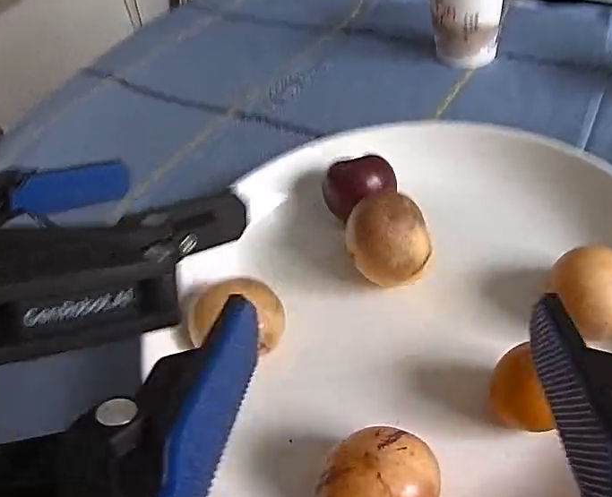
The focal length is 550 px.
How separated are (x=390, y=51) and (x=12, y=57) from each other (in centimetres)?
111.9

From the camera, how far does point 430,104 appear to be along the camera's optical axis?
0.403 m

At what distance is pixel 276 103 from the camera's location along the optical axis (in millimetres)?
440

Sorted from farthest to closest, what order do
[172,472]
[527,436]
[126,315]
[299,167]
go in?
[299,167] > [527,436] > [126,315] > [172,472]

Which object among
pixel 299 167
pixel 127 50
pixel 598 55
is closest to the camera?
pixel 299 167

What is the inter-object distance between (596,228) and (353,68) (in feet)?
0.896

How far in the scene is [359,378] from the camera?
245 mm

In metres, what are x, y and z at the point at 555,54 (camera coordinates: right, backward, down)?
(0.216, -0.423, -0.167)

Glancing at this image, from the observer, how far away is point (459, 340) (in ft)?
0.813

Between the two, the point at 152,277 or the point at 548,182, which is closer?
the point at 152,277

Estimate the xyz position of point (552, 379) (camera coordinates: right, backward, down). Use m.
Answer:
(0.049, -0.102, 0.028)

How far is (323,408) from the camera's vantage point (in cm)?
23.7

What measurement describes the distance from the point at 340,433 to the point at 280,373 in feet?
0.138

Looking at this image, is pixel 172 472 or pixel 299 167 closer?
pixel 172 472

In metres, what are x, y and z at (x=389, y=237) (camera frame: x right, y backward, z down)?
(0.038, -0.251, -0.005)

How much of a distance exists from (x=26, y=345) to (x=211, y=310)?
13.3 cm

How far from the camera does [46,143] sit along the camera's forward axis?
45.0 centimetres

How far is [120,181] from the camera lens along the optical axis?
24.3 centimetres

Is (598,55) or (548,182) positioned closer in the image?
(548,182)

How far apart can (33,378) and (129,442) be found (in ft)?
0.810

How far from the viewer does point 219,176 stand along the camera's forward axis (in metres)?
0.382

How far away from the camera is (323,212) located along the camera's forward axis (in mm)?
317

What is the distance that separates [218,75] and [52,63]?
1.042m
